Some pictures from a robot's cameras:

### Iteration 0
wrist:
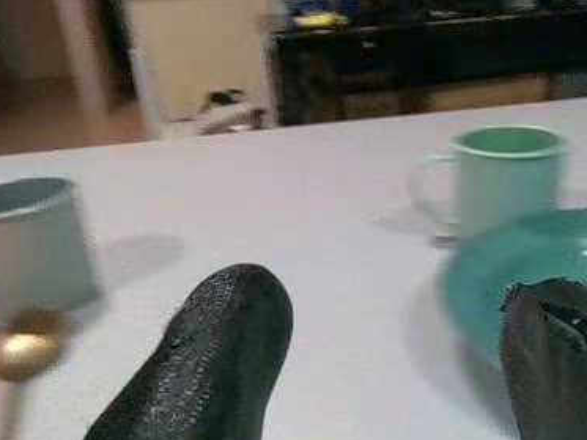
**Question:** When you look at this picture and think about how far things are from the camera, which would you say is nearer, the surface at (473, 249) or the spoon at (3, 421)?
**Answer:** Should be the spoon at (3, 421).

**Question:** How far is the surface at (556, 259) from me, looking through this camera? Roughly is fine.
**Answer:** Somewhere near 39 cm.

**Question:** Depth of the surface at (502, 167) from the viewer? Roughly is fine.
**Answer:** That's 42 cm.

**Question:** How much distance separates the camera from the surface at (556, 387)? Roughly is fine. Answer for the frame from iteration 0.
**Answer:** Close to 7 cm.

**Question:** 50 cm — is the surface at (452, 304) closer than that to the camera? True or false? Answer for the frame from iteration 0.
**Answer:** true


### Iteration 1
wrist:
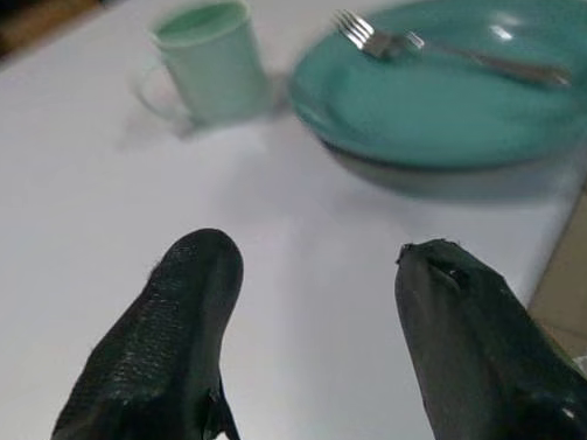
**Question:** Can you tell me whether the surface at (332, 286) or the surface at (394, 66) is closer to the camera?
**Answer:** Pretty sure it's the surface at (332, 286).

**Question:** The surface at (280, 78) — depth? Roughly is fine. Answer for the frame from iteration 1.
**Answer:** Close to 41 cm.

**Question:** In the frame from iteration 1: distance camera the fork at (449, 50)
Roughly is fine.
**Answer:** That's 37 cm.

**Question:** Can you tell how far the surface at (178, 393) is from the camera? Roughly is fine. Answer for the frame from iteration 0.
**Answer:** 7 cm.

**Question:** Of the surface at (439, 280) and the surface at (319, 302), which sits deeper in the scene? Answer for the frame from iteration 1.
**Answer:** the surface at (319, 302)

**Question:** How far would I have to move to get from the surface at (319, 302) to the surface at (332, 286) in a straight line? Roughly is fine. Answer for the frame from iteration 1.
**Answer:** Straight line: 1 cm.

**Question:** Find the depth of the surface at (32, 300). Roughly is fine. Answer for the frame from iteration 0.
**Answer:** 42 cm from the camera.

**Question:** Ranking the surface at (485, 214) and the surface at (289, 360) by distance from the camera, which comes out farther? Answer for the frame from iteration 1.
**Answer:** It would be the surface at (485, 214).

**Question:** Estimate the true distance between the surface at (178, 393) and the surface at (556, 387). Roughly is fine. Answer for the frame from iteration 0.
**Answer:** The distance is about 4 cm.

